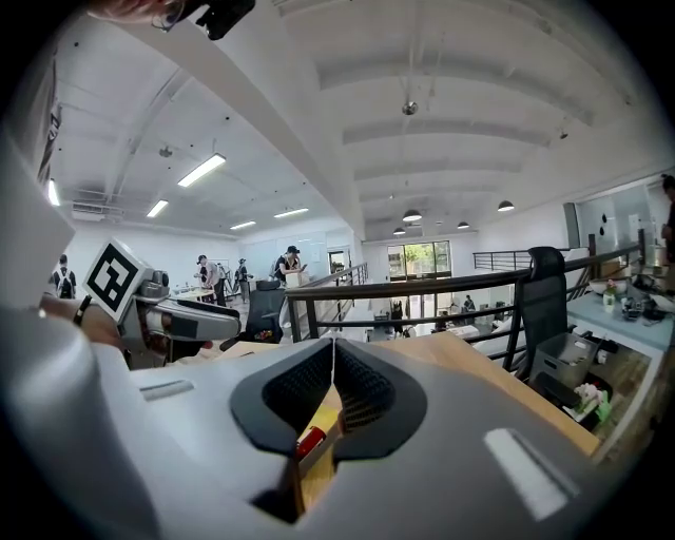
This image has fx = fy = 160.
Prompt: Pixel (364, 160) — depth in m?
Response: 3.82

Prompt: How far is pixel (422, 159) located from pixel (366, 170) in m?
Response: 1.67

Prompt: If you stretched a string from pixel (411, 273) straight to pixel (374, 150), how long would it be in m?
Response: 5.67

